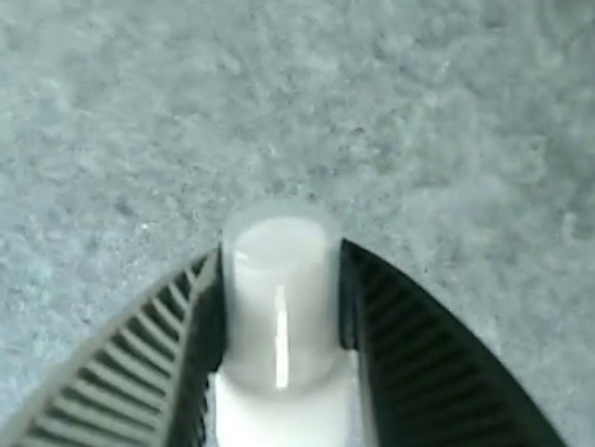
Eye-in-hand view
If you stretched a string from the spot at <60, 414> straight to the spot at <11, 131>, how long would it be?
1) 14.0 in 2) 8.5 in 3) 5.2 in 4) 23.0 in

2)

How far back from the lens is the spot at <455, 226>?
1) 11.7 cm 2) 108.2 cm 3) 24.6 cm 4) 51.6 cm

3)

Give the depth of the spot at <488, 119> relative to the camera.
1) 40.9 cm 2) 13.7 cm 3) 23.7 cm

3)

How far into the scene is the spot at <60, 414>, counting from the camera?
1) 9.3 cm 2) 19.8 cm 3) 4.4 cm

1)

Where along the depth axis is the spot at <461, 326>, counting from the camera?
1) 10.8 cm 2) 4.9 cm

1)

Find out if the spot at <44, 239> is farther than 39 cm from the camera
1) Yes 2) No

2)

